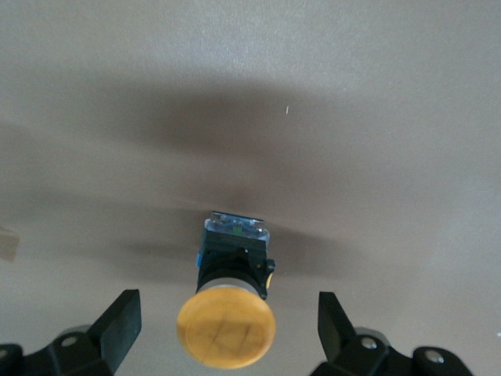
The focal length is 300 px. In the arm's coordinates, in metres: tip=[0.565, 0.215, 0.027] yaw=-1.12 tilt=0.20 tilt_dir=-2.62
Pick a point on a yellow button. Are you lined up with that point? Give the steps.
Yellow button: pixel (225, 323)
Where the gripper would land: (232, 299)
Error right in the image ~ 0.000 m
Error up in the image ~ 0.025 m (measured in the arm's xy plane; from this camera angle, the point appears below the landing spot)
Image right, in the arm's axes = (cos(yaw), sin(yaw)) = (cos(-1.12), sin(-1.12)) = (0.436, -0.900)
Image up, in the arm's axes = (-sin(yaw), cos(yaw)) = (0.900, 0.436)
Move = error right * image right + error up * image up = 0.000 * (0.436, -0.900) + 0.025 * (0.900, 0.436) = (0.023, 0.011) m
Target = tip + move = (0.565, 0.215) + (0.023, 0.011) = (0.588, 0.226) m
Length of the move = sqrt(0.023**2 + 0.011**2) = 0.025 m
Lined up (within 0.02 m)? 0.025 >= 0.02, so no
